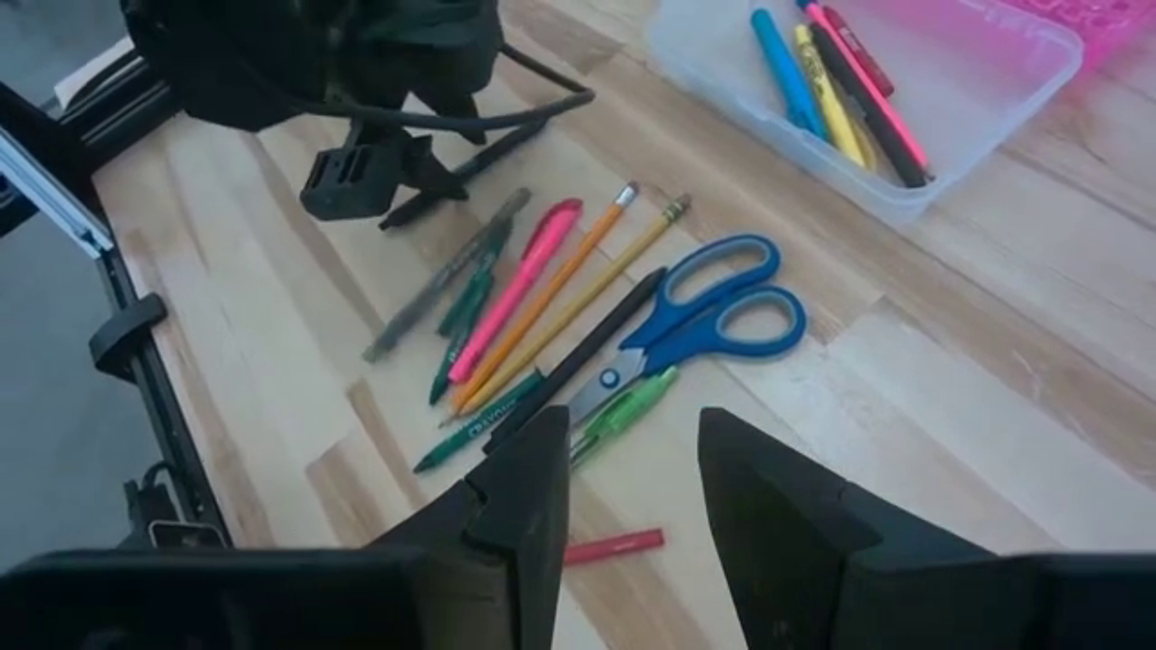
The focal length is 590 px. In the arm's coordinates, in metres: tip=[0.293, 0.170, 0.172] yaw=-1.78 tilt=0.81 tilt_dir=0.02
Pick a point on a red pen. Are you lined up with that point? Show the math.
Red pen: at (636, 542)
Where the gripper would land, going straight down: (693, 530)
Offset right in the picture ≈ -0.026 m
Offset up in the picture ≈ -0.006 m
Picture right, in the arm's axes = (cos(yaw), sin(yaw)) = (cos(-1.78), sin(-1.78)) = (-0.208, -0.978)
Picture up, in the arm's axes = (-sin(yaw), cos(yaw)) = (0.978, -0.208)
Move = offset right × picture right + offset up × picture up = -0.026 × (-0.208, -0.978) + (-0.006) × (0.978, -0.208) = (0.000, 0.027) m
Target = tip + move = (0.293, 0.170) + (0.000, 0.027) = (0.293, 0.197) m
Distance to move = √(0.000² + 0.027²) = 0.027 m
Lined up (within 0.02 m)? 0.027 ≥ 0.02, so no
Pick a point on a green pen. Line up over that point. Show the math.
Green pen: at (452, 445)
Where the gripper would land, going straight down: (693, 530)
Offset right in the picture ≈ -0.128 m
Offset up in the picture ≈ 0.048 m
Picture right, in the arm's axes = (cos(yaw), sin(yaw)) = (cos(-1.78), sin(-1.78)) = (-0.208, -0.978)
Picture up, in the arm's axes = (-sin(yaw), cos(yaw)) = (0.978, -0.208)
Move = offset right × picture right + offset up × picture up = -0.128 × (-0.208, -0.978) + 0.048 × (0.978, -0.208) = (0.074, 0.115) m
Target = tip + move = (0.293, 0.170) + (0.074, 0.115) = (0.367, 0.285) m
Distance to move = √(0.074² + 0.115²) = 0.137 m
Lined up to begin with (within 0.02 m)? 0.137 ≥ 0.02, so no
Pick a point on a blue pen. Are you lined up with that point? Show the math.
Blue pen: at (804, 116)
Where the gripper would land, going straight down: (693, 530)
Offset right in the picture ≈ 0.085 m
Offset up in the picture ≈ 0.234 m
Picture right, in the arm's axes = (cos(yaw), sin(yaw)) = (cos(-1.78), sin(-1.78)) = (-0.208, -0.978)
Picture up, in the arm's axes = (-sin(yaw), cos(yaw)) = (0.978, -0.208)
Move = offset right × picture right + offset up × picture up = 0.085 × (-0.208, -0.978) + 0.234 × (0.978, -0.208) = (0.211, -0.132) m
Target = tip + move = (0.293, 0.170) + (0.211, -0.132) = (0.504, 0.038) m
Distance to move = √(0.211² + (-0.132)²) = 0.249 m
Lined up (within 0.02 m)? 0.249 ≥ 0.02, so no
